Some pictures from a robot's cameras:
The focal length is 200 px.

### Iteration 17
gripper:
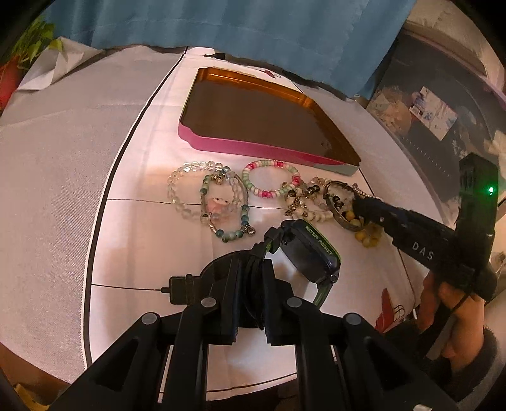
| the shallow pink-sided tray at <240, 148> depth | 18.9 centimetres. |
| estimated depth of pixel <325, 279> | 11.4 centimetres. |
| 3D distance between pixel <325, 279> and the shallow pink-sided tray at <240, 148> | 14.4 centimetres. |

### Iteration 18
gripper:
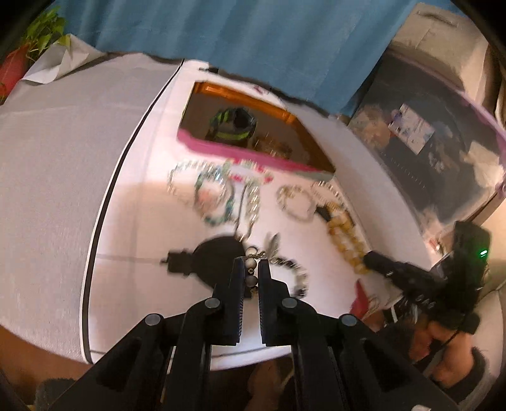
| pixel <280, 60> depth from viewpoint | 44.6 centimetres. |
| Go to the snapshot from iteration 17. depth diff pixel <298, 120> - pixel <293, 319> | 23.3 centimetres. |
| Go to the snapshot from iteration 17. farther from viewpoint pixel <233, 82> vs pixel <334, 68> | Pixel <334, 68>. |

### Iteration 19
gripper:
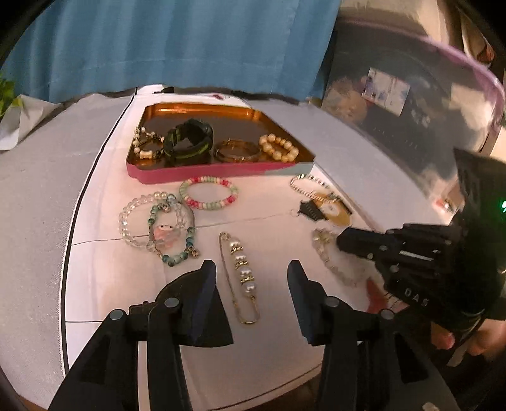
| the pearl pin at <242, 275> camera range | 13.8 centimetres. |
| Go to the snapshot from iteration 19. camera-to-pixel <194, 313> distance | 7.1 centimetres. |
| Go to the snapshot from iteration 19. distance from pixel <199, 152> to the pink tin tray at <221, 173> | 4.1 centimetres. |
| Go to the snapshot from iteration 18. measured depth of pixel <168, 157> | 19.1 centimetres. |
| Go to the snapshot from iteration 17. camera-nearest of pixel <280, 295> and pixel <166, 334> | Pixel <166, 334>. |
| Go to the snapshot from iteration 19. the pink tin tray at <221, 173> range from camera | 20.8 centimetres. |
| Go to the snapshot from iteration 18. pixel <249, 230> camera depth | 17.7 centimetres. |
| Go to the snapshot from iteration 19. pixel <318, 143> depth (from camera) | 37.4 centimetres. |
